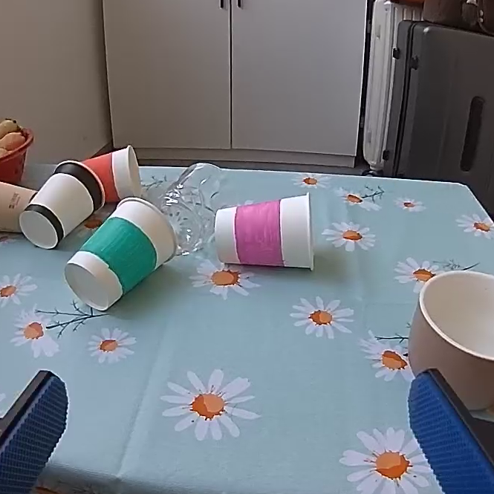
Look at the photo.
[request] Sweeping across the picture rightward, which of the pink-banded paper cup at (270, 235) or the beige mug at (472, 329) gets touched first?
[reply] The pink-banded paper cup
[request] Starting at the pink-banded paper cup and applying the offset to the beige mug twice, on which side of the beige mug do you land, left or right?
[reply] Right
